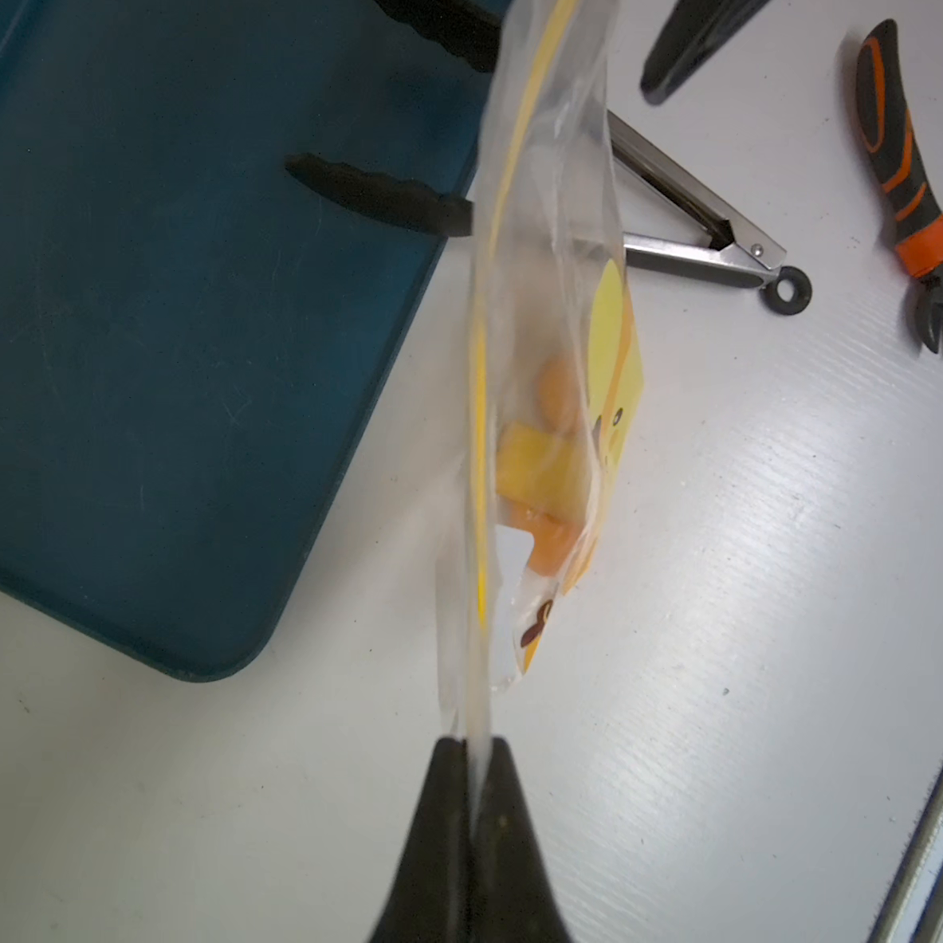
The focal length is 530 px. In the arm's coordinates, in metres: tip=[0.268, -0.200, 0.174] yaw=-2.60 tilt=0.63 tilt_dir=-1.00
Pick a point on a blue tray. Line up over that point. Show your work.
Blue tray: at (89, 370)
Spot straight below the gripper: (481, 633)
Gap right in the picture ≈ -0.194 m
Gap up in the picture ≈ 0.119 m
Picture right, in the arm's axes = (cos(yaw), sin(yaw)) = (cos(-2.60), sin(-2.60)) = (-0.857, -0.516)
Picture up, in the arm's axes = (-sin(yaw), cos(yaw)) = (0.516, -0.857)
Move = gap right × picture right + gap up × picture up = -0.194 × (-0.857, -0.516) + 0.119 × (0.516, -0.857) = (0.228, -0.002) m
Target = tip + move = (0.268, -0.200) + (0.228, -0.002) = (0.496, -0.202) m
Length of the move = √(0.228² + (-0.002)²) = 0.228 m
Lined up to begin with (within 0.02 m)? 0.228 ≥ 0.02, so no
